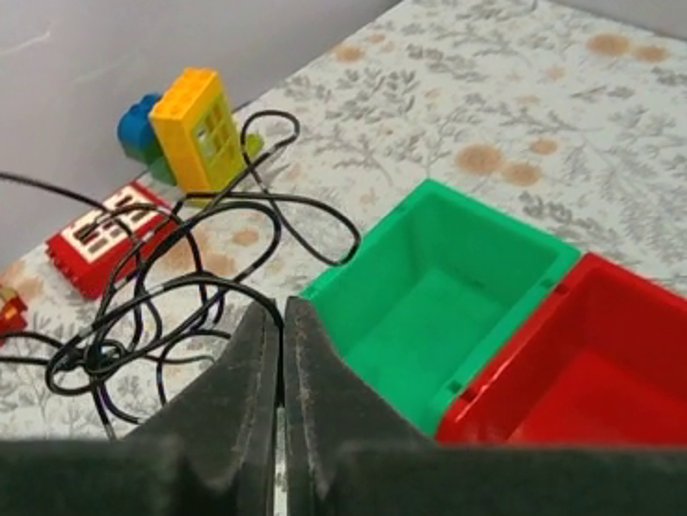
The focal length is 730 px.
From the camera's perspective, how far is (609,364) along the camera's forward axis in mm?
482

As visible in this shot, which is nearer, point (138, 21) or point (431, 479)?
point (431, 479)

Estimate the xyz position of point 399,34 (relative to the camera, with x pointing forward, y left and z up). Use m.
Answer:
(0.791, -0.060, 0.243)

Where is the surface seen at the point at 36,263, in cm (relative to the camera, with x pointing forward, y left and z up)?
(63.6, 27.5, -0.5)

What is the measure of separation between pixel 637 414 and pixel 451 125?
1.027 ft

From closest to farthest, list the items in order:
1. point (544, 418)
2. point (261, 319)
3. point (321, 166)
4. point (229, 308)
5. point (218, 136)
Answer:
point (261, 319), point (544, 418), point (229, 308), point (218, 136), point (321, 166)

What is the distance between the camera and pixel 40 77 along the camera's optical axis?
0.640 metres

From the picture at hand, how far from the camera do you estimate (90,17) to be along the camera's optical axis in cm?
64.7

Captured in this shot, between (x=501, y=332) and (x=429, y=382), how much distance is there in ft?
0.294

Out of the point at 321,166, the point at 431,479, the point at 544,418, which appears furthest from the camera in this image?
the point at 321,166

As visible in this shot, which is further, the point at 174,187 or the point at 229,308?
the point at 174,187

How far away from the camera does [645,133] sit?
0.626 metres

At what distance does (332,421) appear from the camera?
0.280ft

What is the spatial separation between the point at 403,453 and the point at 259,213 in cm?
60.8

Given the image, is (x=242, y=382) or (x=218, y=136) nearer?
(x=242, y=382)

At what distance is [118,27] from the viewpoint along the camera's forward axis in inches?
26.41

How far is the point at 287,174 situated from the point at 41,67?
0.799ft

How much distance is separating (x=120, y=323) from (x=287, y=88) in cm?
31.4

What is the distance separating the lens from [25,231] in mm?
702

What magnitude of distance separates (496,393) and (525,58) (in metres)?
0.424

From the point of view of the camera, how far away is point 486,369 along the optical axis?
0.407 meters

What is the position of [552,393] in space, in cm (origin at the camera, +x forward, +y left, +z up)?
(47.4, -13.0, -8.5)

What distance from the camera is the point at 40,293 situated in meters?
0.610
